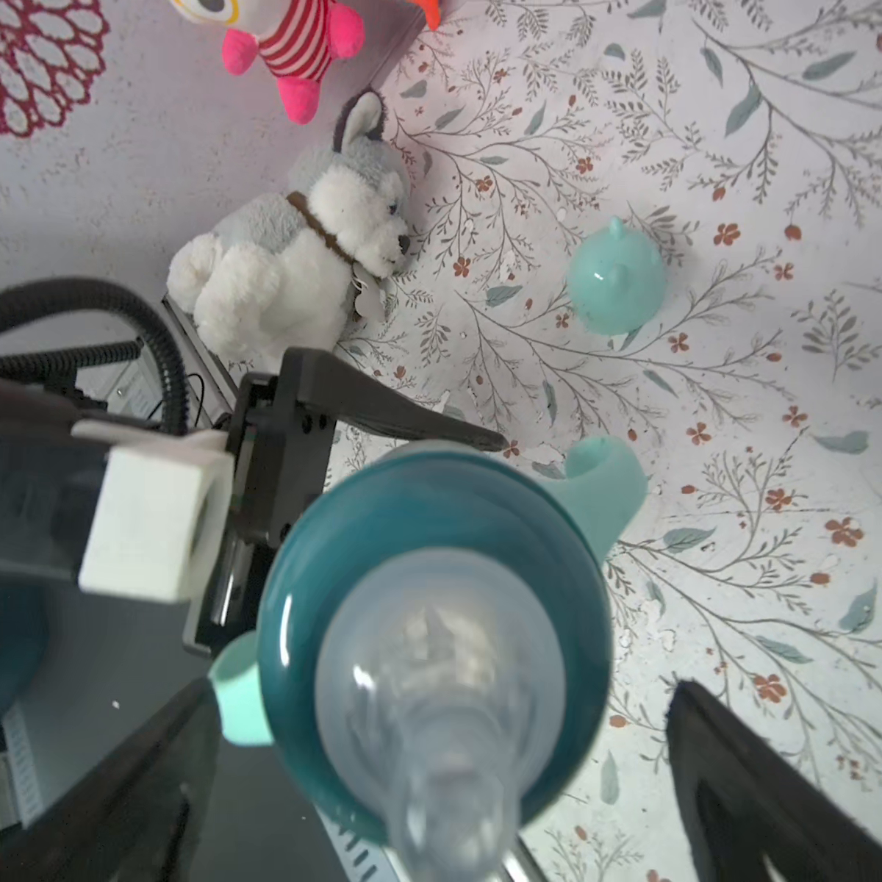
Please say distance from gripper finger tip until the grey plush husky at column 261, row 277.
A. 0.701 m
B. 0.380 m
B.
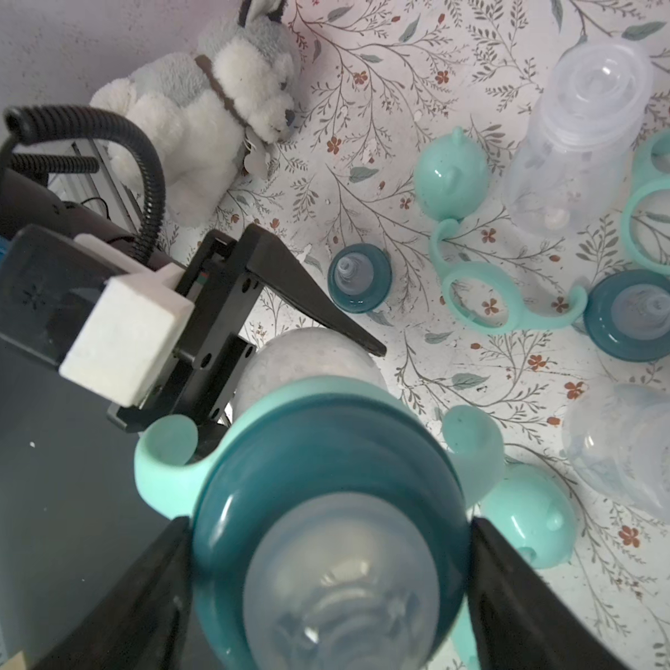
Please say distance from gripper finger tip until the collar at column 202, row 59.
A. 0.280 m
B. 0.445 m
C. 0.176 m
B.
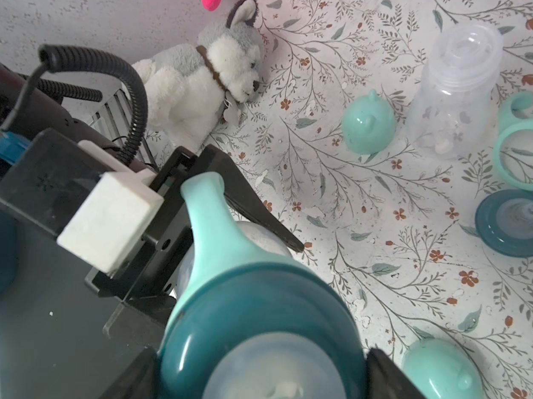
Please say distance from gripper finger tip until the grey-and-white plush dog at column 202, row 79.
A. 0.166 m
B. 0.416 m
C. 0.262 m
B.
